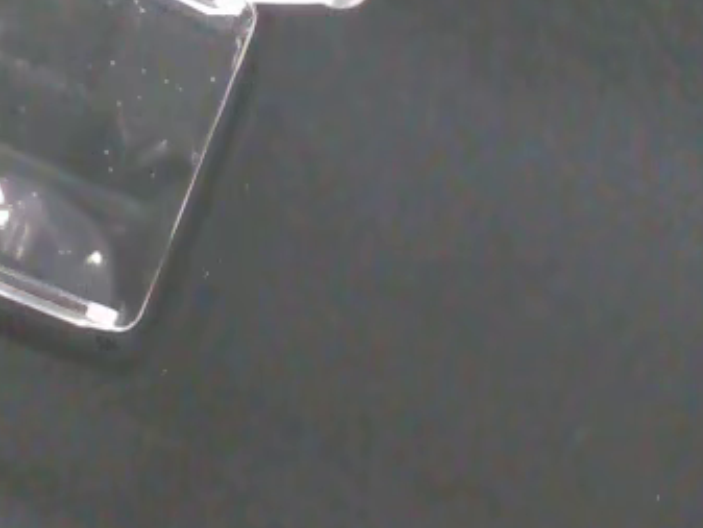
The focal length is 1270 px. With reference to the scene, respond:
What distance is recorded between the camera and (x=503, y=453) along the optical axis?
337mm

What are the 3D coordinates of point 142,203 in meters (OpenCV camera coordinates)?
(-0.052, -0.015, 0.322)

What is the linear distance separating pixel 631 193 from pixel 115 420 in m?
0.160

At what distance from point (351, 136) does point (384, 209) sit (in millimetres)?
22

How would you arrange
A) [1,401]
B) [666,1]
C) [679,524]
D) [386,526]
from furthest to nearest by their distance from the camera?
[666,1], [679,524], [386,526], [1,401]

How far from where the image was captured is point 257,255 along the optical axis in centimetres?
32.9

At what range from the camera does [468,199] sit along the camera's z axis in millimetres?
351

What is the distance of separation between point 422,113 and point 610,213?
0.202 ft

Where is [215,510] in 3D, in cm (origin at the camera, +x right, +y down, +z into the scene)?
(-3.3, 6.1, 31.2)

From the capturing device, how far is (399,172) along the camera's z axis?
0.346 meters

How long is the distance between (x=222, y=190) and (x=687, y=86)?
0.146 metres

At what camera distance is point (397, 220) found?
343 millimetres

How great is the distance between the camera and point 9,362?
12.02 inches

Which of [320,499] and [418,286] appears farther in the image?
[418,286]

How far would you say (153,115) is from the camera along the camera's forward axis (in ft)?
1.074

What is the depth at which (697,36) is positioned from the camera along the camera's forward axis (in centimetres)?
38.5

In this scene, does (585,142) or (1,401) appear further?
(585,142)

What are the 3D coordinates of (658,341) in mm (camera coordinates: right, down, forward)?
(87, 22, 359)

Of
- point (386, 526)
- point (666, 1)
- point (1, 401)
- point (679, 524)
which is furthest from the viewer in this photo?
point (666, 1)

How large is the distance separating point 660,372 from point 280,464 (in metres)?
0.114

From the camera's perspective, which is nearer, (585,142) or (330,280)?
(330,280)

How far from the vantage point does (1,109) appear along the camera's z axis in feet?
1.037

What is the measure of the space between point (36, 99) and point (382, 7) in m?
0.098
